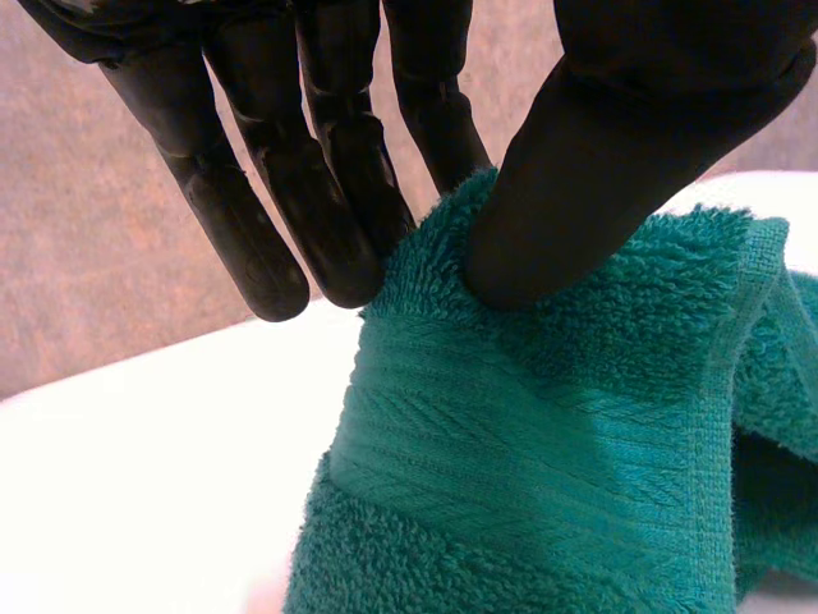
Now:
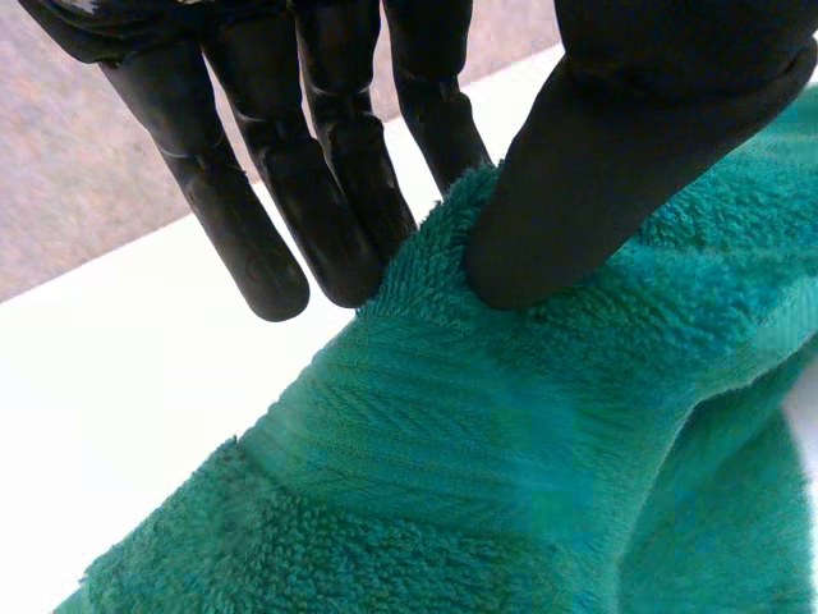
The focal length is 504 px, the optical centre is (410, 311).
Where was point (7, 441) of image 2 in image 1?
[41, 517]
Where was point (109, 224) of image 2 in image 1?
[195, 314]
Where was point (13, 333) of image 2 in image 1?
[86, 403]
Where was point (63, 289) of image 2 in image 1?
[140, 368]
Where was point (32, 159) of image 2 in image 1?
[146, 250]
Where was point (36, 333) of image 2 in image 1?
[104, 407]
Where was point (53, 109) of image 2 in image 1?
[173, 211]
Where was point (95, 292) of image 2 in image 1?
[165, 376]
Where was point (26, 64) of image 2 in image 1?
[162, 175]
